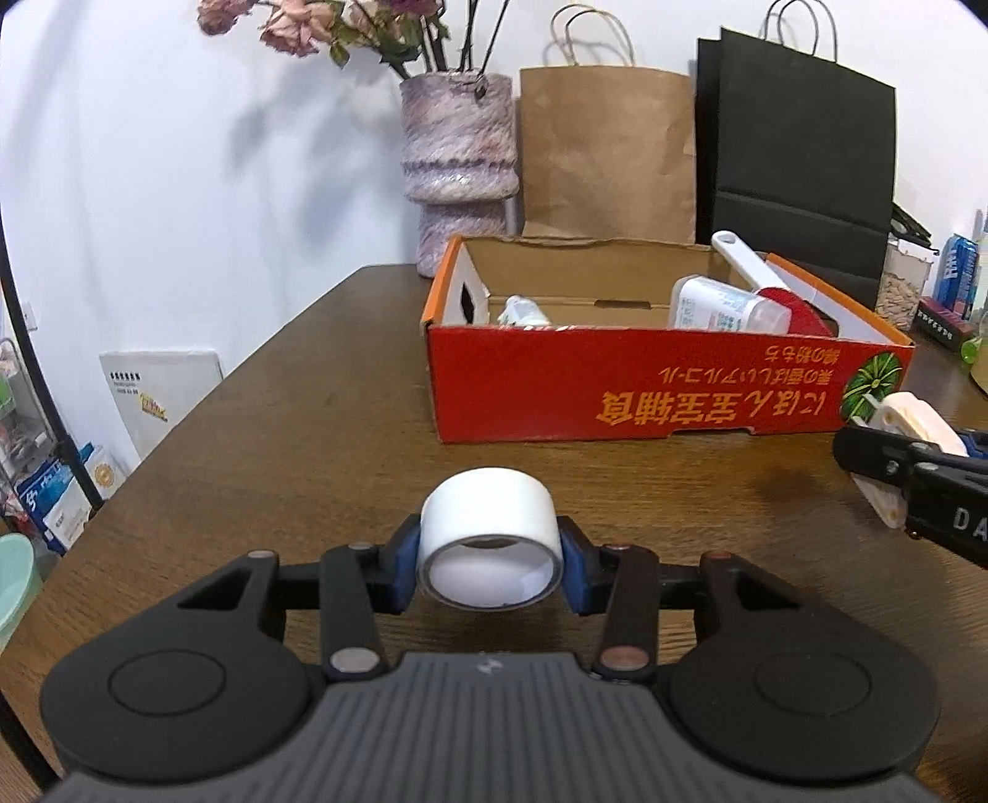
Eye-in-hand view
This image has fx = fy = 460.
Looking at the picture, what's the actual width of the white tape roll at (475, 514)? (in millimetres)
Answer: To grasp the white tape roll at (475, 514), the gripper must open about 39 millimetres.
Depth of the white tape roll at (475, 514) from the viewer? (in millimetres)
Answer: The camera is separated from the white tape roll at (475, 514) by 122 millimetres.
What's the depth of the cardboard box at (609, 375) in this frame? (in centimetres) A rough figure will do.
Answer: Relative to the camera, the cardboard box at (609, 375) sits at a depth of 23 centimetres.
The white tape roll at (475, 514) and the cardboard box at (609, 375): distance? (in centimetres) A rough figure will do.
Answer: Measured in 3D, the distance from the white tape roll at (475, 514) to the cardboard box at (609, 375) is 13 centimetres.
